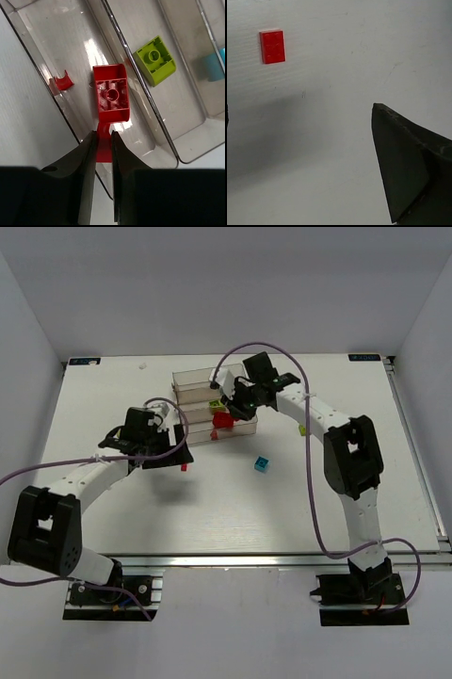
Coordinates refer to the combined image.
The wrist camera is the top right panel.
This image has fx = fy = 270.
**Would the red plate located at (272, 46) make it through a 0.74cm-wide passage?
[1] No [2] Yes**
1

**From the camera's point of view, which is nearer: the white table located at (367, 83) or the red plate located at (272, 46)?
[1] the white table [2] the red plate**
2

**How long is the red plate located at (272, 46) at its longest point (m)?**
0.025m

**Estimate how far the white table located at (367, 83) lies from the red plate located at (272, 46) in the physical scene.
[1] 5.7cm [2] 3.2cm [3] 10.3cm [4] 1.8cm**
3

